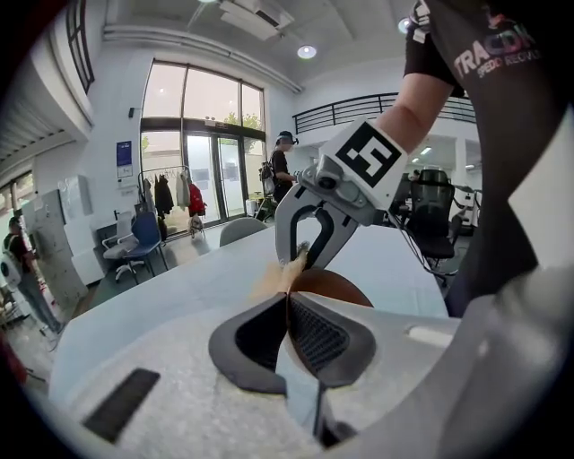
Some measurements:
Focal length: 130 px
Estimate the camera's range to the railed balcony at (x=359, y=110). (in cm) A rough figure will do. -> 302 cm.
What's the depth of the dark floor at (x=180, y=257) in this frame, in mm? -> 1818 mm.
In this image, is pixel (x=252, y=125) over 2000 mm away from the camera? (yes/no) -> Yes.
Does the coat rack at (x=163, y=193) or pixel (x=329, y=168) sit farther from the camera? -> The coat rack at (x=163, y=193).
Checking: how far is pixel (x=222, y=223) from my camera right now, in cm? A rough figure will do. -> 346 cm.
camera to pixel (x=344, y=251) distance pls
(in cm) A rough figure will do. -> 43 cm.
